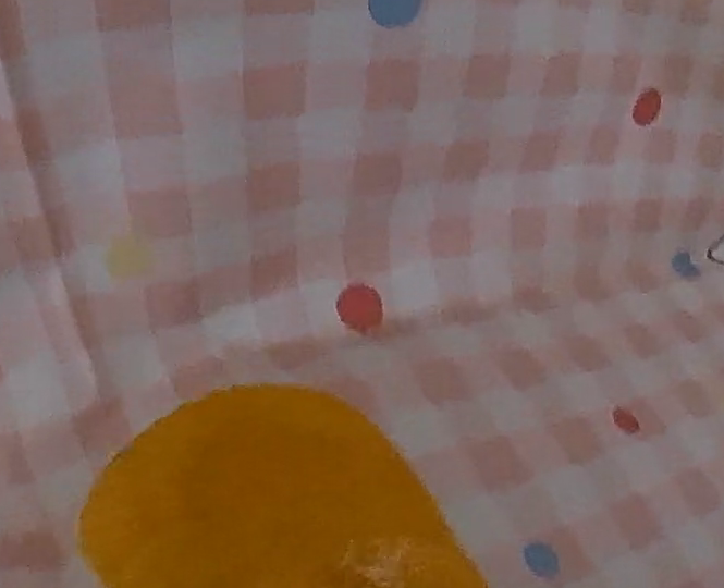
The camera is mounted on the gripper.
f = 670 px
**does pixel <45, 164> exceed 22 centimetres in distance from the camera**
No.

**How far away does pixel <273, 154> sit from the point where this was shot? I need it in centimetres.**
16.3

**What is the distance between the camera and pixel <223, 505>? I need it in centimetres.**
12.8

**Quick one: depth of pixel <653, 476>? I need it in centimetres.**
17.4

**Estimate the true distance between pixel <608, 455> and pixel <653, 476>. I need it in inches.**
0.6

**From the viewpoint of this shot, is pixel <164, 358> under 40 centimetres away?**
Yes.

